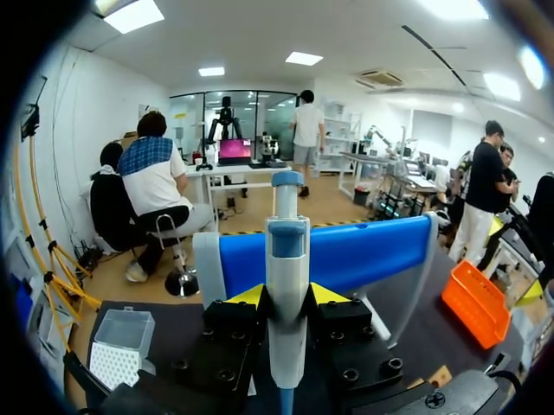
Input: How far does point 330,195 lie from the point of view of this shot? Reply in plain English.
Output: Judging by eye, point 330,195 is 3.12m from the camera.
Input: Report the depth value at the pipette seen at 286,242. Reply in plain English.
Output: The z-distance from the camera to the pipette seen at 286,242 is 0.09m.
Input: Please compare point 232,152 and point 412,114 and say which is nearer to the camera. Reply in plain English.
Output: Between point 232,152 and point 412,114, the one closer to the camera is point 232,152.
